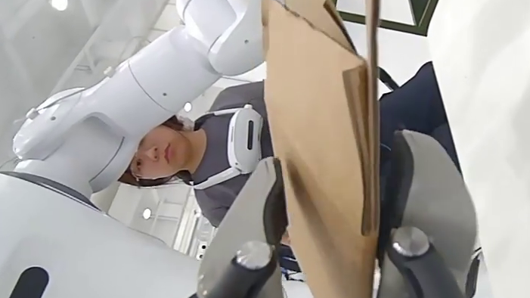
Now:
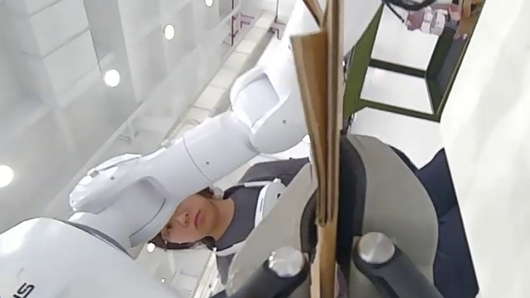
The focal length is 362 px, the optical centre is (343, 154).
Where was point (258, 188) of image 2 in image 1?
[228, 116]
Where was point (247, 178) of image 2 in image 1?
[217, 105]
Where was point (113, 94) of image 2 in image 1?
[63, 19]
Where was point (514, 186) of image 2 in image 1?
[518, 107]
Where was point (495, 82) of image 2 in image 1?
out of view
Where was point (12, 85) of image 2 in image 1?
out of view
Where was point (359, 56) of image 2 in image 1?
out of view
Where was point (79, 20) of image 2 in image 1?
out of view
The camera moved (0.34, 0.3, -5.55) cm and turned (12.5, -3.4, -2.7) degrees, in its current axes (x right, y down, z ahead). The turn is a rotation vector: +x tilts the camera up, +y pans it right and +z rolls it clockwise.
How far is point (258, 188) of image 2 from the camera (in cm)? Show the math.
In image 1: (228, 116)
Lens distortion: small
Corrected for the turn = (228, 116) rotated by (-12.5, 3.4, 2.7) degrees = (251, 190)
Parallax in x = 251 − 258 = -7 px, too small to triangulate
Estimated depth ≈ 102.7 cm
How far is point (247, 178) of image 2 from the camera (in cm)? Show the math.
In image 1: (217, 105)
Lens distortion: small
Corrected for the turn = (217, 105) rotated by (-12.5, 3.4, 2.7) degrees = (242, 179)
Parallax in x = 242 − 247 = -5 px, too small to triangulate
Estimated depth ≈ 108.8 cm
